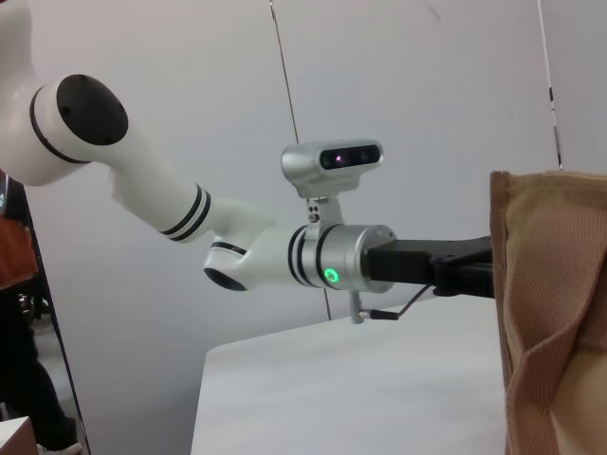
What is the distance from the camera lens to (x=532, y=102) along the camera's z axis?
898 millimetres

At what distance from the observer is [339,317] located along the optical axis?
888mm

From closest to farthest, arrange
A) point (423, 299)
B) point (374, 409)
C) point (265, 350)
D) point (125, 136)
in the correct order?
1. point (125, 136)
2. point (374, 409)
3. point (265, 350)
4. point (423, 299)

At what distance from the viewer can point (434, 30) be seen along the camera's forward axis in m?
0.865

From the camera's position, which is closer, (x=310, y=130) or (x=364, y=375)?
(x=364, y=375)

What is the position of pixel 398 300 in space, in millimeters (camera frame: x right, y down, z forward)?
(140, 114, 902)

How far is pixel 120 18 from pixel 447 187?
0.533m

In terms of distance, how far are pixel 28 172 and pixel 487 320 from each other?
0.559 metres

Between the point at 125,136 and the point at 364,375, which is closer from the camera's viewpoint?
the point at 125,136

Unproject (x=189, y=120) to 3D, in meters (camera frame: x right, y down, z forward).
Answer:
(-0.173, -0.155, 0.827)

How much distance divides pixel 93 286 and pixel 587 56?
2.593ft

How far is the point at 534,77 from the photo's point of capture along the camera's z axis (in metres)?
0.893

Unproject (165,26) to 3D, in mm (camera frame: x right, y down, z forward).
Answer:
(-202, -284, 809)

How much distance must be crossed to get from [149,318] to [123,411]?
0.469 feet

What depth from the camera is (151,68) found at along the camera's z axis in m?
0.812

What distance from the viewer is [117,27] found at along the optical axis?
0.799m

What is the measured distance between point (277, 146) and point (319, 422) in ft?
1.419

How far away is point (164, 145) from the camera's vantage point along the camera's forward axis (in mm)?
825

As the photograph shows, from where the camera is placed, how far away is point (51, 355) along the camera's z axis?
2.730 meters

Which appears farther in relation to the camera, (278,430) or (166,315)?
(166,315)

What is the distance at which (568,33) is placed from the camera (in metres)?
0.862

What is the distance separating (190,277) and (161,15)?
372 millimetres

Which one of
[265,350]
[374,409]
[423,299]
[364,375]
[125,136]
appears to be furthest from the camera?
[423,299]
